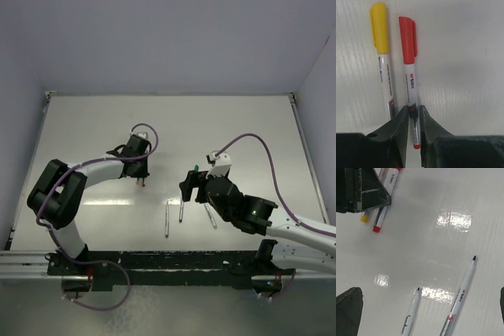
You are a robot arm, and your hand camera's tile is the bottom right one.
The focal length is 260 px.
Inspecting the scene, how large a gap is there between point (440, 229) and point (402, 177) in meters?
0.11

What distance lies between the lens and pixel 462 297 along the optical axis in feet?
1.00

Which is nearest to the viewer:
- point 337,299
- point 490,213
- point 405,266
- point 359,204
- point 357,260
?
point 337,299

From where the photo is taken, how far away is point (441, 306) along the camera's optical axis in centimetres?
31.7

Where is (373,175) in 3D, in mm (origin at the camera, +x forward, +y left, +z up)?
(318, 56, 93)

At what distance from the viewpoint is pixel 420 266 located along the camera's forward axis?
342mm

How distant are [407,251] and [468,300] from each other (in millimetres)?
108

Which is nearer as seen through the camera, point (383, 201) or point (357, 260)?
point (383, 201)

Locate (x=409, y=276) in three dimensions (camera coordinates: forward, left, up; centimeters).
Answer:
(34.3, 1.3, -3.3)

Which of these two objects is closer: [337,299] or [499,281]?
[337,299]

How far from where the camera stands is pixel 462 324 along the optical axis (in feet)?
0.99

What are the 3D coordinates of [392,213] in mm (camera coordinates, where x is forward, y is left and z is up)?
(380, 39, 56)

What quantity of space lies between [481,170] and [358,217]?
0.19 meters

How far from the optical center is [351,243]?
1.283 ft

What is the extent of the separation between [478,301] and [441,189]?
0.16m

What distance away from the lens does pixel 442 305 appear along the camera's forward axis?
31.7 centimetres

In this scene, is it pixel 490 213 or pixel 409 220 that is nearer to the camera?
pixel 490 213

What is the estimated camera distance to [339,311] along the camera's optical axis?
0.11m

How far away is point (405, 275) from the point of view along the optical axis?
13.60 inches

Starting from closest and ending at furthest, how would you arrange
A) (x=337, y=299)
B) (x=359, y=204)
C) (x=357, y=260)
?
(x=337, y=299), (x=359, y=204), (x=357, y=260)

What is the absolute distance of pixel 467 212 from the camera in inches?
13.36

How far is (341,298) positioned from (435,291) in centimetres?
21.2

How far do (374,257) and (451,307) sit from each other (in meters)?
0.13
